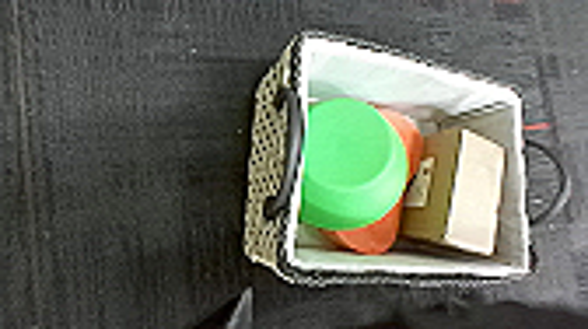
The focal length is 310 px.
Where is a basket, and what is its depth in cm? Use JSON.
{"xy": [271, 166], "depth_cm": 39.7}
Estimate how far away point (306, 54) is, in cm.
36.0
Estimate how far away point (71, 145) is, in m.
0.409
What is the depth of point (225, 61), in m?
0.499
